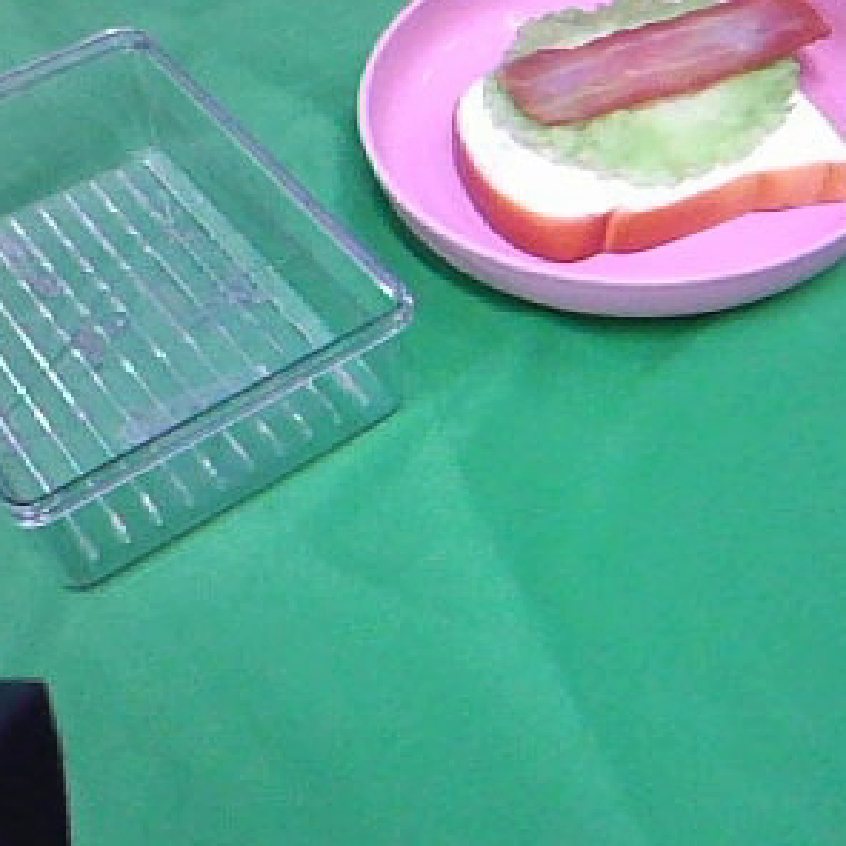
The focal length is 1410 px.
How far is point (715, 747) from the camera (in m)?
0.386
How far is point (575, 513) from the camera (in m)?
0.439
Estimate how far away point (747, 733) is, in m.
0.389
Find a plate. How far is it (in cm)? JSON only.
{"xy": [453, 32], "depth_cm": 57.5}
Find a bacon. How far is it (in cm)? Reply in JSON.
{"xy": [675, 55], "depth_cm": 54.1}
